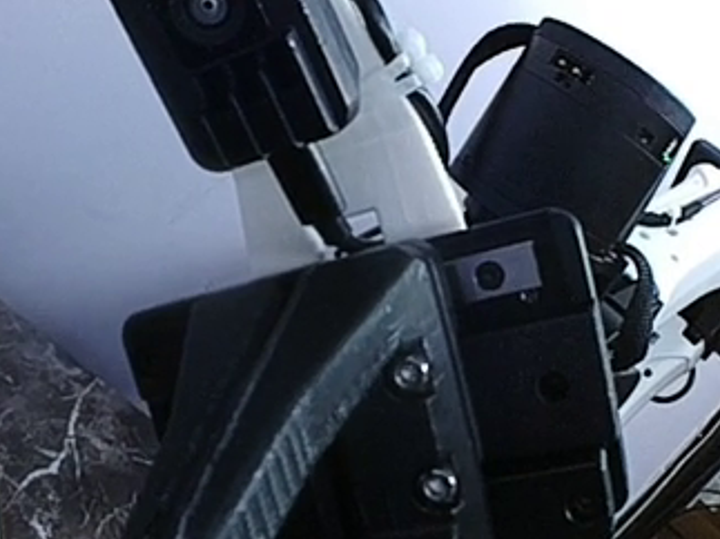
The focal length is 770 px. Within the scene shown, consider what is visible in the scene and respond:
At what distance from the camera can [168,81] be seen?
14.2 cm

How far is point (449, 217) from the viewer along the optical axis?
16.8 cm

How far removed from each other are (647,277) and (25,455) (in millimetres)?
395

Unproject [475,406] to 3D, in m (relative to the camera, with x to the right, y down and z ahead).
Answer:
(0.024, 0.028, 0.154)

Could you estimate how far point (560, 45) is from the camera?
0.211 metres

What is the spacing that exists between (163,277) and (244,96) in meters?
0.577

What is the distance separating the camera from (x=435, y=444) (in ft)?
0.440

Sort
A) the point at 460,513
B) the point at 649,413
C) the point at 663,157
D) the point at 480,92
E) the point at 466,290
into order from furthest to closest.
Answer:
1. the point at 649,413
2. the point at 480,92
3. the point at 663,157
4. the point at 466,290
5. the point at 460,513

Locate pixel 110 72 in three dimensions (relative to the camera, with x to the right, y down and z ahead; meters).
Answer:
(-0.225, -0.183, 0.661)

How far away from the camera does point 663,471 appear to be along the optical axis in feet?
2.424

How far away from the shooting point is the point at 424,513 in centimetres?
13.3

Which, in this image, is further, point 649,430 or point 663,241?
point 649,430

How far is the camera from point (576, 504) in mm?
145

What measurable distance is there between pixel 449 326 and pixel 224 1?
0.074m

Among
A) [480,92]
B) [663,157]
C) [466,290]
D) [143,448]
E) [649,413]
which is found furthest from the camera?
[649,413]

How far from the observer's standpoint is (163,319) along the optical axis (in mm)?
156

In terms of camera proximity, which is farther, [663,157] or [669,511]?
[669,511]

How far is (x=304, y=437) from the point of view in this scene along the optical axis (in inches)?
4.13

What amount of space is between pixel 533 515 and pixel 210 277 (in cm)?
57.8

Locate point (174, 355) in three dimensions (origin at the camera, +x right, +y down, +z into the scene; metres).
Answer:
(-0.038, 0.018, 0.153)

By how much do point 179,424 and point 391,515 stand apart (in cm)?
4.7

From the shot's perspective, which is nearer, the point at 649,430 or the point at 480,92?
the point at 480,92
